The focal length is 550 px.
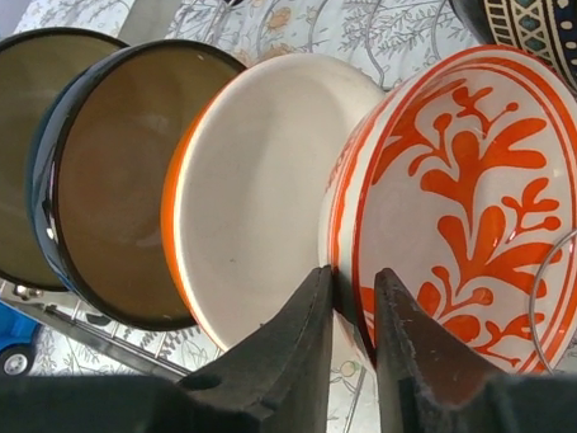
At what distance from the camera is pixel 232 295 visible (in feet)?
0.616

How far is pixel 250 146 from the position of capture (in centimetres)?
20.0

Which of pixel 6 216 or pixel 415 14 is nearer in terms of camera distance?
pixel 6 216

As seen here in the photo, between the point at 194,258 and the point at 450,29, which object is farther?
the point at 450,29

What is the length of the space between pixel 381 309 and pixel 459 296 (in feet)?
0.295

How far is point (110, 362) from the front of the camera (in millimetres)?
374

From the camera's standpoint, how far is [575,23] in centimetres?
15.2

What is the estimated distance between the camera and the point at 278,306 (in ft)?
0.688

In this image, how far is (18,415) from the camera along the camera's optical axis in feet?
0.113

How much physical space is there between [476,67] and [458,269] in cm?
7.2

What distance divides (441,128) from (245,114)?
0.219 ft

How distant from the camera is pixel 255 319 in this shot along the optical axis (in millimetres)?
195

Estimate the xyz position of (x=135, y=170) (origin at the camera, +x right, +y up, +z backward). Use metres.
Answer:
(-0.071, 0.022, -0.269)

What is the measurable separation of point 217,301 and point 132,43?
247 millimetres

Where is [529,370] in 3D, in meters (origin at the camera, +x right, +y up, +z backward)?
(0.085, -0.054, -0.184)

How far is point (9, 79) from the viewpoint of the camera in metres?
0.261

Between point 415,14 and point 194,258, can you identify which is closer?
point 194,258

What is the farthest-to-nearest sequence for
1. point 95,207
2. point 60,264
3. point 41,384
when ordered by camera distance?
1. point 95,207
2. point 60,264
3. point 41,384

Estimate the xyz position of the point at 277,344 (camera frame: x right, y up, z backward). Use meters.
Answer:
(-0.002, -0.021, -0.092)

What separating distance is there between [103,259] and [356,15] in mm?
232

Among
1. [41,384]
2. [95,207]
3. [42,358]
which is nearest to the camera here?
[41,384]

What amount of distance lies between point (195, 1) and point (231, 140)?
1.078ft

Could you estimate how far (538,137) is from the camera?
0.183 metres
